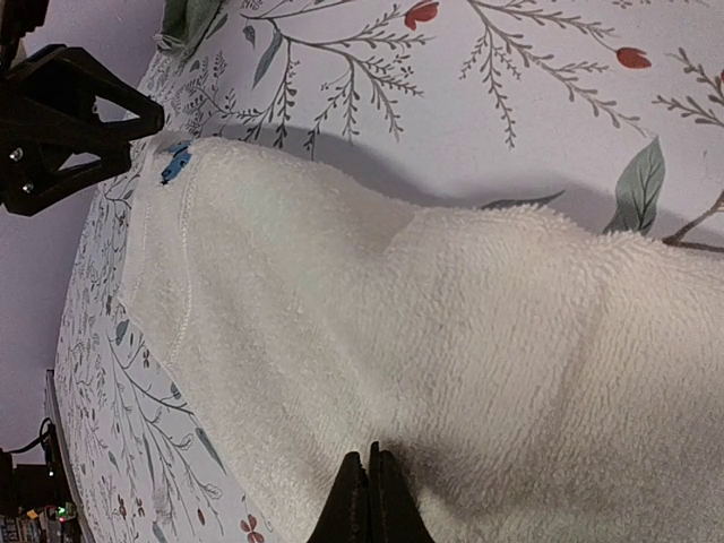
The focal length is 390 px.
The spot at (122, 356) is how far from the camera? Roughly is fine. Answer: 9 inches
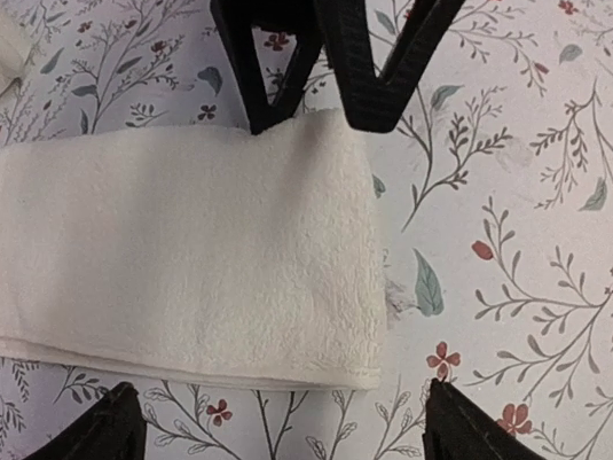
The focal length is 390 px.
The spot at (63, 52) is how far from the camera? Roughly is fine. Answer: 11 inches
